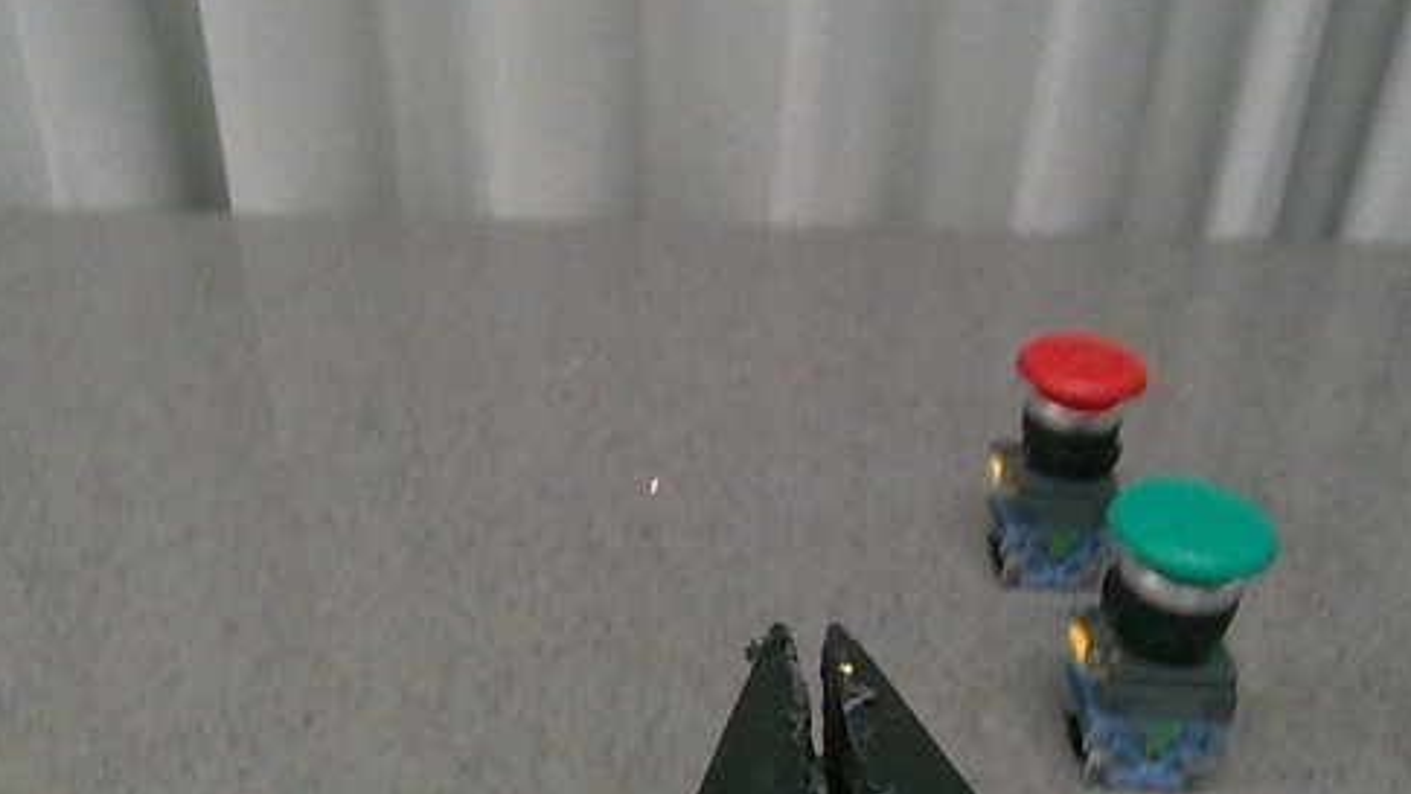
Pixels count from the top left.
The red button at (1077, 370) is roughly 3.5 cm across.
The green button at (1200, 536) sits 25.9 cm from the camera.
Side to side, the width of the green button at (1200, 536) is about 3.5 cm.
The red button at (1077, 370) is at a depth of 34.3 cm.
